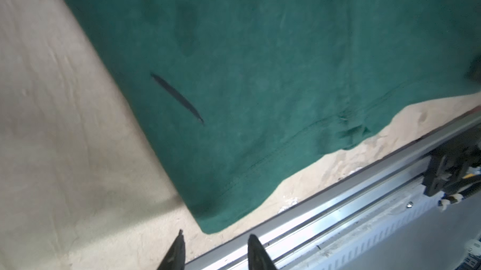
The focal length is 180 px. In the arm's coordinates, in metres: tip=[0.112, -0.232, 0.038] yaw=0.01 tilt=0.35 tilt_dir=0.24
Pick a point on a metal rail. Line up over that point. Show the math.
Metal rail: pixel (330, 202)
Where the gripper would land: (202, 209)
Offset right in the image ≈ 0.131 m
Offset up in the image ≈ -0.035 m (measured parallel to the ground, though from here the point appears above the landing spot)
Image right, in the arm's axes = (cos(yaw), sin(yaw)) = (cos(0.01), sin(0.01)) = (1.000, 0.010)
Image up, in the arm's axes = (-sin(yaw), cos(yaw)) = (-0.010, 1.000)
Move = offset right × image right + offset up × image up = 0.131 × (1.000, 0.010) + (-0.035) × (-0.010, 1.000) = (0.131, -0.034) m
New position = tip + move = (0.112, -0.232) + (0.131, -0.034) = (0.243, -0.266) m
Distance to move = √(0.131² + (-0.034)²) = 0.135 m
Already lined up (within 0.02 m)? 0.135 ≥ 0.02, so no
